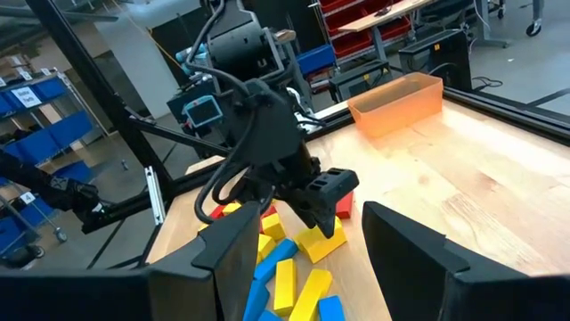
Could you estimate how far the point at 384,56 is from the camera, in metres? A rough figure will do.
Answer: 3.06 m from the camera.
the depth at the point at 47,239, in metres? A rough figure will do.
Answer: 3.13 m from the camera.
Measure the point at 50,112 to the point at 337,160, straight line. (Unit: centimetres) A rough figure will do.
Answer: Best guess: 433 cm.
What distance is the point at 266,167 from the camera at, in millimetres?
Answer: Roughly 333 mm from the viewpoint.
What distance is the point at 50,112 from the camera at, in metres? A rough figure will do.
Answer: Approximately 3.59 m.
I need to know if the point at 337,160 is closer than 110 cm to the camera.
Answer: Yes.
